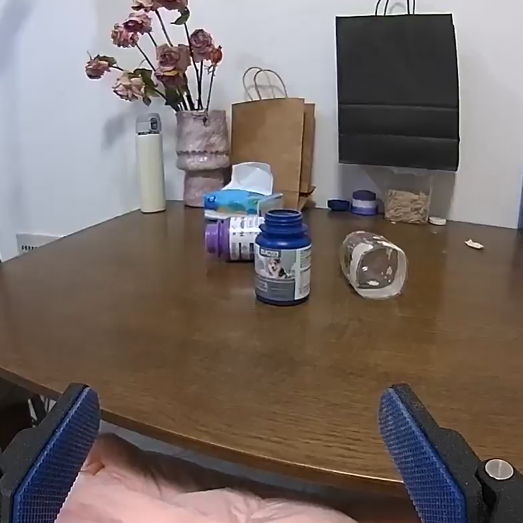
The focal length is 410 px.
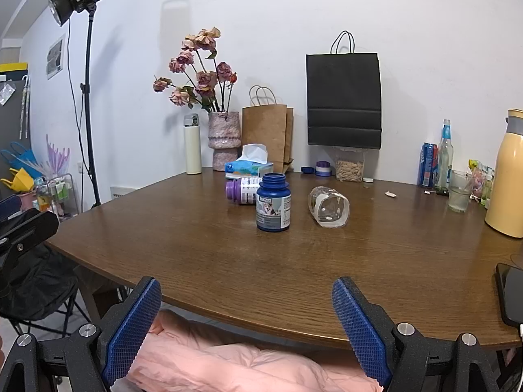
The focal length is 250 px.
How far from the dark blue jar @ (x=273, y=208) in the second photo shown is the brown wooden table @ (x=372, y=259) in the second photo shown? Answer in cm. around 18.8 cm
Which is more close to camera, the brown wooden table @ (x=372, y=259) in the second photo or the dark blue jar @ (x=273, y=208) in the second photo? the brown wooden table
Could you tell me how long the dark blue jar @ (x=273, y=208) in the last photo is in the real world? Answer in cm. around 10.4 cm
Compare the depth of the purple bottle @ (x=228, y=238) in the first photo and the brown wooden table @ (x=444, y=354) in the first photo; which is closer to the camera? the brown wooden table
